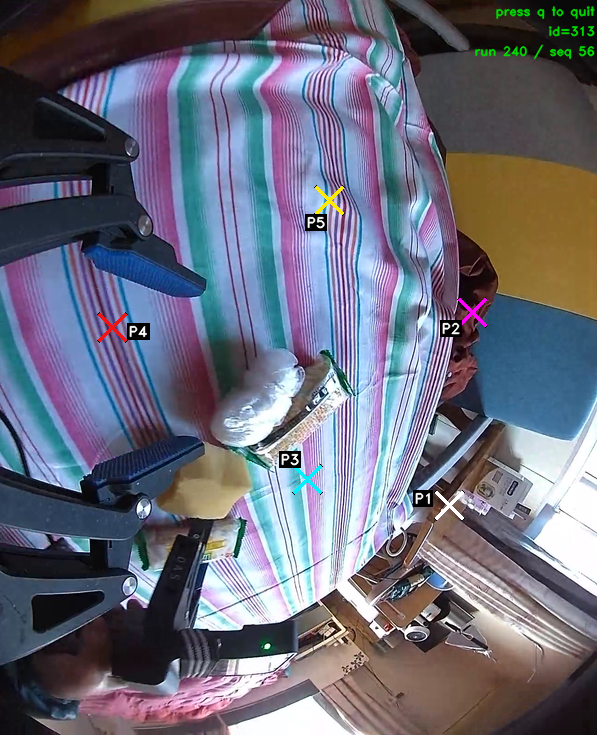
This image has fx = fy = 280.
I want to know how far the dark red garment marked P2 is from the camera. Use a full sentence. The dark red garment marked P2 has a depth from the camera of 15.7 inches.
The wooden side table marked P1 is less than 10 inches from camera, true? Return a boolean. false
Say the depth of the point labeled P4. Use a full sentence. The depth at the point labeled P4 is 5.9 inches.
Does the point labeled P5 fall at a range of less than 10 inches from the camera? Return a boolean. true
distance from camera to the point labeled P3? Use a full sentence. In this image, the depth of the point labeled P3 is roughly 11.6 inches.
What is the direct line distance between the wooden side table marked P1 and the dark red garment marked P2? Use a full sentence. The dark red garment marked P2 lies at a distance from the wooden side table marked P1 of about 26.3 inches.
